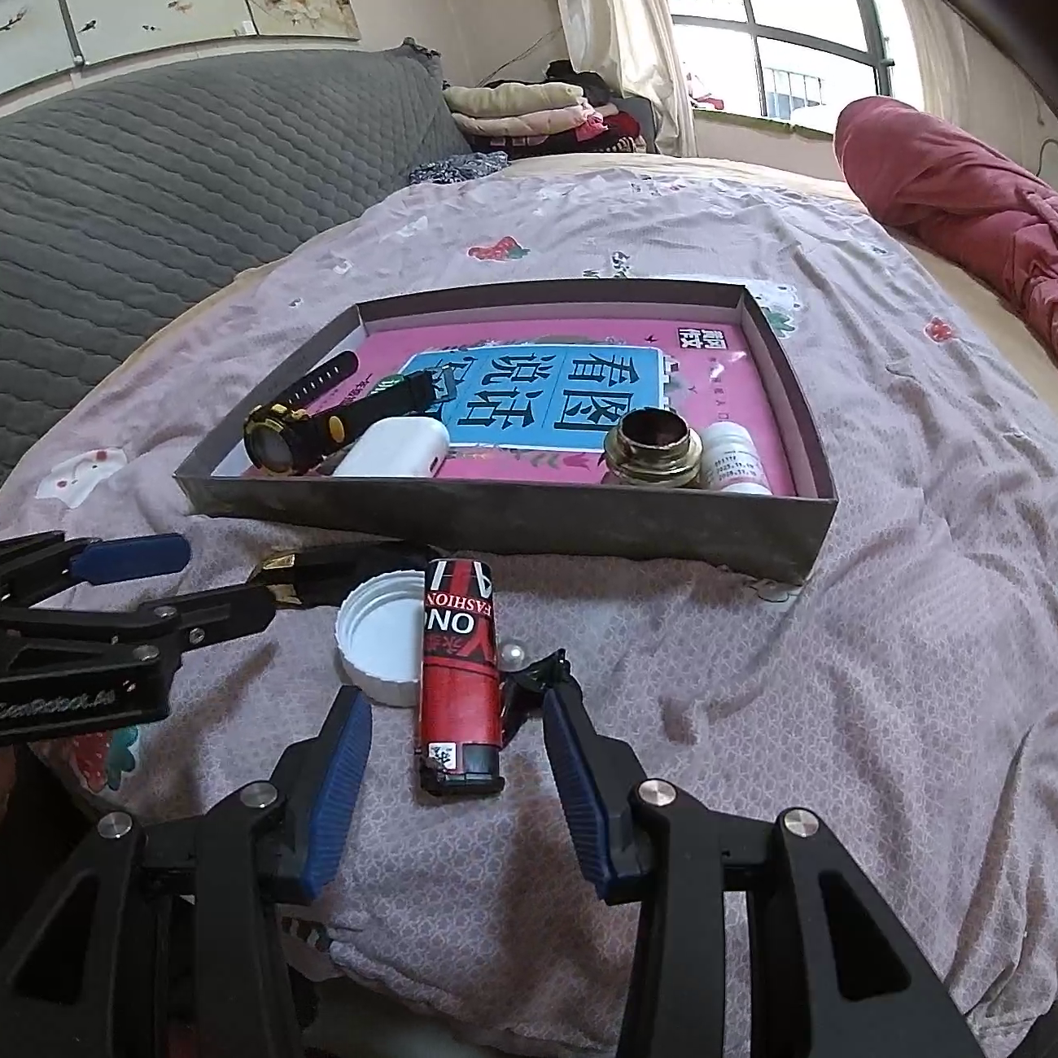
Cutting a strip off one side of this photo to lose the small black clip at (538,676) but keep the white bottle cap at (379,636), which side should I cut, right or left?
Right.
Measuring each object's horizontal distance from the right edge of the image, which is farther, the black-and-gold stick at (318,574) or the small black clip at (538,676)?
The black-and-gold stick.
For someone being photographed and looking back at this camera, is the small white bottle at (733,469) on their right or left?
Left.
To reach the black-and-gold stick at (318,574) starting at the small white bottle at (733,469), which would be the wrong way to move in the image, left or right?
Right.
